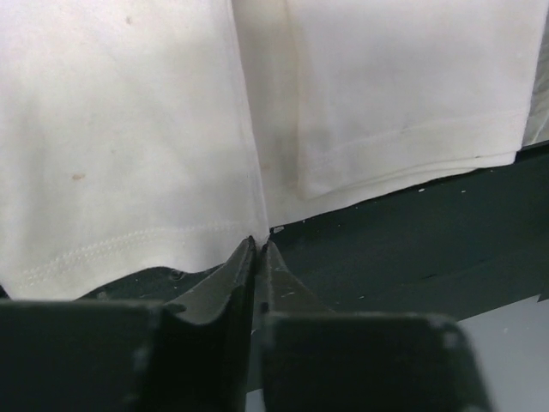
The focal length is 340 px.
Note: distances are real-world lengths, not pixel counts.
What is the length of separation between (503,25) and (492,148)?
0.175ft

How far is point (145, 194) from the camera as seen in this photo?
0.137m

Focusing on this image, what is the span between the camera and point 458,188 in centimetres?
18.1

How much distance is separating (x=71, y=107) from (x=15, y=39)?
0.024m

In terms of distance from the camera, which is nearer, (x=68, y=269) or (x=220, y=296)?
(x=220, y=296)

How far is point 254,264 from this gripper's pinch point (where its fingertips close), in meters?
0.032

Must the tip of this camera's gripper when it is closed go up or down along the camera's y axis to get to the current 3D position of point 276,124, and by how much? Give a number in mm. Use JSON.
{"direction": "up", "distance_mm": 52}

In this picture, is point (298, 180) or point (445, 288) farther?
point (445, 288)

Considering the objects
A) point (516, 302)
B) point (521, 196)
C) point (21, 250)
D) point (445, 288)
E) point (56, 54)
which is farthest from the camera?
point (516, 302)

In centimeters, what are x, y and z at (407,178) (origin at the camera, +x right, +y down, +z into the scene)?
(6.6, -1.4, 16.6)

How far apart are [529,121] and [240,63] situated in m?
0.155

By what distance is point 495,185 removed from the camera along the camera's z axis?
18.7 centimetres

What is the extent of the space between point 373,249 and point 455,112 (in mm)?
79

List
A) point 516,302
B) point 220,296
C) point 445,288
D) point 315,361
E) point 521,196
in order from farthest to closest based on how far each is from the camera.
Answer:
1. point 516,302
2. point 445,288
3. point 521,196
4. point 220,296
5. point 315,361

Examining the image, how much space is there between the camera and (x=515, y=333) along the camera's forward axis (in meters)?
0.263

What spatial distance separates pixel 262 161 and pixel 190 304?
0.078 m

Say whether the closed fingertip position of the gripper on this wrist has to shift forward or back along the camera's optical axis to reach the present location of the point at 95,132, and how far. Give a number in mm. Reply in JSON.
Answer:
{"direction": "back", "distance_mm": 26}

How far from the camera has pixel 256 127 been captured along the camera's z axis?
13.6 cm

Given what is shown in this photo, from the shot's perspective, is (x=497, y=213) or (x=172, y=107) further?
(x=497, y=213)

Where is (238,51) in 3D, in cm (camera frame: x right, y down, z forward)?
(-1.3, -5.7, 12.1)

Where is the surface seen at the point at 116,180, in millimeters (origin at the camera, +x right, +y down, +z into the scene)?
(-62, -11, 133)

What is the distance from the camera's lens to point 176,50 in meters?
0.116

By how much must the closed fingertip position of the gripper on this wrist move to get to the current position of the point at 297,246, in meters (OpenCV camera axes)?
(0.018, 0.002, 0.024)

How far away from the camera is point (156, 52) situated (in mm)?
115

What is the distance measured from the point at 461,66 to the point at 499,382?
28.8cm

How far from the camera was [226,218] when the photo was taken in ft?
0.488

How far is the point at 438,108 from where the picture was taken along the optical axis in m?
0.149
